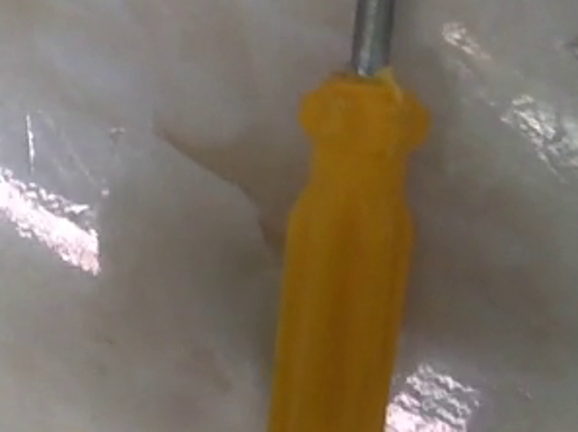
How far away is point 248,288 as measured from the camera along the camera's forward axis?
0.395ft

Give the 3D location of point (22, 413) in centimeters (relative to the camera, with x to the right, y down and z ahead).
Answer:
(-4.3, 3.2, 12.9)

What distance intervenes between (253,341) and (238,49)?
0.05m

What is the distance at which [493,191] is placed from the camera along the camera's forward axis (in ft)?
0.37

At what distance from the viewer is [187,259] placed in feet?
0.39

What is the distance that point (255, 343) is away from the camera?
0.403 feet

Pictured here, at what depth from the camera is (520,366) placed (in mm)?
121

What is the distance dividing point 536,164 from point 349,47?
33 millimetres

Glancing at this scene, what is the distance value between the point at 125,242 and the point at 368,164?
0.04 meters

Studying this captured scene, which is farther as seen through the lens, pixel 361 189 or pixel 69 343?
pixel 69 343

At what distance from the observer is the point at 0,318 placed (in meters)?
0.12

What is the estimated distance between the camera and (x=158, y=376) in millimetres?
125

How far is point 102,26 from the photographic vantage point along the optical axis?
0.11 metres

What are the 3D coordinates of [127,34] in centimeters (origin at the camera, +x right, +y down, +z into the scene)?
(-2.3, -2.6, 11.1)

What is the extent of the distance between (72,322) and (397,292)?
2.08 inches

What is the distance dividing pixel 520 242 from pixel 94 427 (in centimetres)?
7.5

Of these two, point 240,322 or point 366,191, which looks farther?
point 240,322

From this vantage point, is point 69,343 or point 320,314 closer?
point 320,314

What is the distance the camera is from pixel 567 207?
4.48 inches

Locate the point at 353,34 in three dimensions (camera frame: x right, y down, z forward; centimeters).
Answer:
(0.9, -2.6, 10.9)
